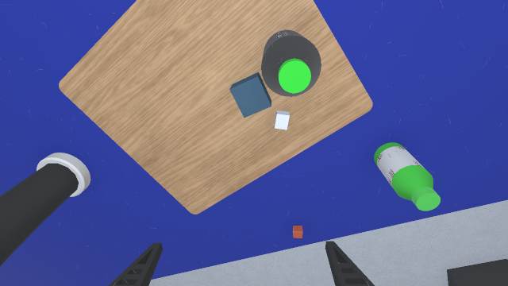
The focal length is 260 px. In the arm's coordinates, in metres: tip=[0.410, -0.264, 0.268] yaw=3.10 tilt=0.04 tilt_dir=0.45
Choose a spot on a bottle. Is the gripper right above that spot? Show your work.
Bottle: at (292, 68)
Going straight down, the gripper lands at: (261, 91)
Error right in the picture: about 0.034 m
Error up in the picture: about 0.055 m
Picture right, in the arm's axes = (cos(yaw), sin(yaw)) = (cos(3.10), sin(3.10)) = (-0.999, 0.042)
Picture up, in the arm's axes = (-sin(yaw), cos(yaw)) = (-0.042, -0.999)
Move = error right * picture right + error up * picture up = 0.034 * (-0.999, 0.042) + 0.055 * (-0.042, -0.999) = (-0.036, -0.054) m
Target = tip + move = (0.410, -0.264) + (-0.036, -0.054) = (0.374, -0.318) m
Length of the move = sqrt((-0.036)^2 + (-0.054)^2) = 0.065 m
Lined up (within 0.02 m)? 0.065 >= 0.02, so no
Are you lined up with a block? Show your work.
Block: at (251, 94)
Going straight down, the gripper lands at: (261, 91)
Error right in the picture: about -0.015 m
Error up in the picture: about -0.006 m
Picture right, in the arm's axes = (cos(yaw), sin(yaw)) = (cos(3.10), sin(3.10)) = (-0.999, 0.042)
Picture up, in the arm's axes = (-sin(yaw), cos(yaw)) = (-0.042, -0.999)
Move = error right * picture right + error up * picture up = -0.015 * (-0.999, 0.042) + (-0.006) * (-0.042, -0.999) = (0.015, 0.005) m
Target = tip + move = (0.410, -0.264) + (0.015, 0.005) = (0.425, -0.259) m
Length of the move = sqrt(0.015^2 + 0.005^2) = 0.016 m
Lined up (within 0.02 m)? 0.016 < 0.02, so yes
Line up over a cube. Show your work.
Cube: at (298, 231)
Going straight down, the gripper lands at: (261, 91)
Error right in the picture: about 0.069 m
Error up in the picture: about -0.290 m
Picture right, in the arm's axes = (cos(yaw), sin(yaw)) = (cos(3.10), sin(3.10)) = (-0.999, 0.042)
Picture up, in the arm's axes = (-sin(yaw), cos(yaw)) = (-0.042, -0.999)
Move = error right * picture right + error up * picture up = 0.069 * (-0.999, 0.042) + (-0.290) * (-0.042, -0.999) = (-0.057, 0.293) m
Target = tip + move = (0.410, -0.264) + (-0.057, 0.293) = (0.353, 0.029) m
Length of the move = sqrt((-0.057)^2 + 0.293^2) = 0.298 m
Lined up already (within 0.02 m)? 0.298 >= 0.02, so no
